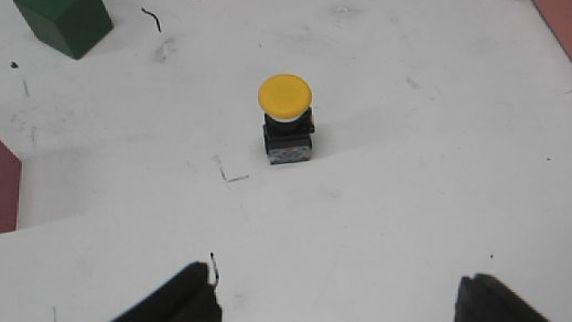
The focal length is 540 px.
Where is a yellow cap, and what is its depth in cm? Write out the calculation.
Location: (284, 94)
Endpoints: (267, 79), (302, 114)
Size in the image = √((302 − 267)² + (114 − 79)²) = 49 px
Real size ≈ 3.7 cm
Depth = focal length × real size ÷ size in the image = 540 × 3.7 ÷ 49 = 40.8 cm
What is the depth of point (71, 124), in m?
0.447
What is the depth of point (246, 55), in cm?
49.1
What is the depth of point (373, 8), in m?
0.527
